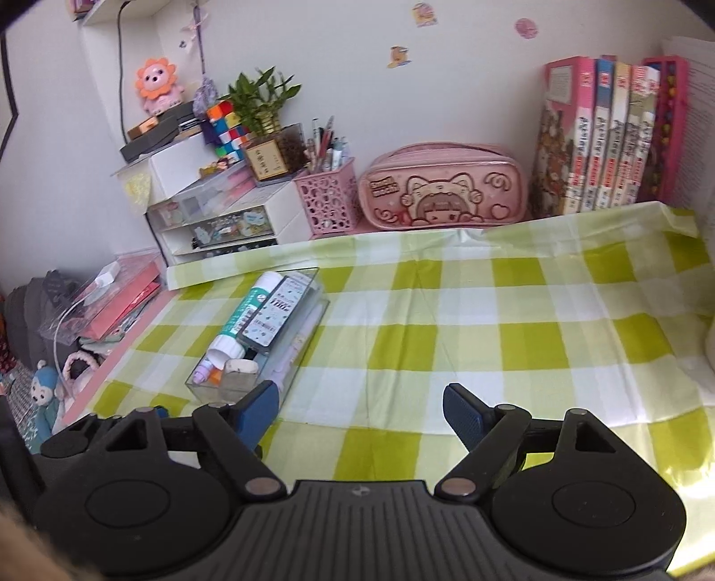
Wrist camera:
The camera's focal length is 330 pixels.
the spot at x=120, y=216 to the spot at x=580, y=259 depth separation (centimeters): 33.6
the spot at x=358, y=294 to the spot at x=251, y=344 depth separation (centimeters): 11.0
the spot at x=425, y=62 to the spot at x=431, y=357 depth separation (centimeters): 9.3
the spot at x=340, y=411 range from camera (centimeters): 24.4
